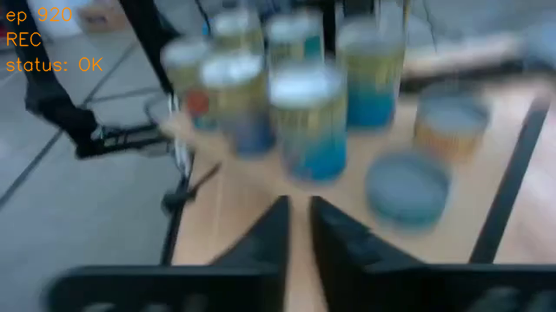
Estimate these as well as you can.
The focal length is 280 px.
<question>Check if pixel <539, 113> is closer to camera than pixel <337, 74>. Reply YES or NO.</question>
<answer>NO</answer>
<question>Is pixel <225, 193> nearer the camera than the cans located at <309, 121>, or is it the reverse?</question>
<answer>the cans located at <309, 121></answer>
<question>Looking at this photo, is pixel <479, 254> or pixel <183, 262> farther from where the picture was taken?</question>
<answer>pixel <183, 262></answer>
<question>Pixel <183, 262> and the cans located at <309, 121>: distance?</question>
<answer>300 mm</answer>
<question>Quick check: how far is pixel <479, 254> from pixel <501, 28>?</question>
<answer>3111 mm</answer>
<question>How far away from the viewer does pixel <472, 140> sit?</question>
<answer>258 mm</answer>
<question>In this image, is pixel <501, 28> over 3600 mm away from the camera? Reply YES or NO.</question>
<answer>NO</answer>
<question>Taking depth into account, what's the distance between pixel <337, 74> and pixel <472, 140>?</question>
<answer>143 mm</answer>
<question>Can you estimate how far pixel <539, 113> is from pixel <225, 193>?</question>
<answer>569 mm</answer>
